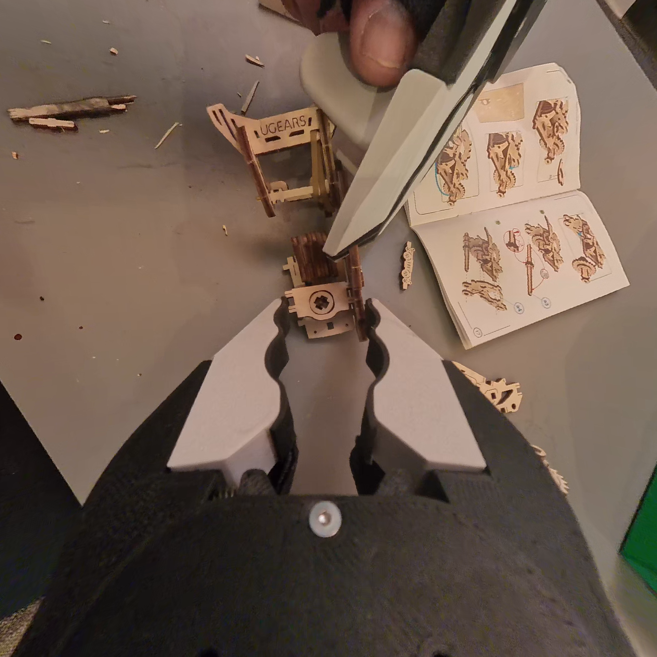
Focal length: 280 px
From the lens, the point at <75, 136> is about 14 cm away.
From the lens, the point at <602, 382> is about 20 cm away.
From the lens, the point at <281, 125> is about 11 cm away.
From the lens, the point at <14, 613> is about 16 cm away.
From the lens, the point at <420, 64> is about 8 cm away.
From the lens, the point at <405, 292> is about 17 cm away.
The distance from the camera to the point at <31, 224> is 13 cm.
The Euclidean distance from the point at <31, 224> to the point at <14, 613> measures 22 cm.
